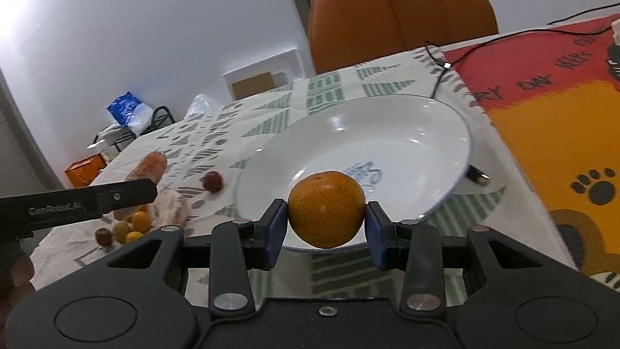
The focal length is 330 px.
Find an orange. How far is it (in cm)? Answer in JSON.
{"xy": [327, 204], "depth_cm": 13.2}
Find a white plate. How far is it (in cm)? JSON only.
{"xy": [405, 148], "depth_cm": 31.1}
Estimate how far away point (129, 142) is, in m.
2.02
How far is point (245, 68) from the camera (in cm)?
182.6
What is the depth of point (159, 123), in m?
1.90
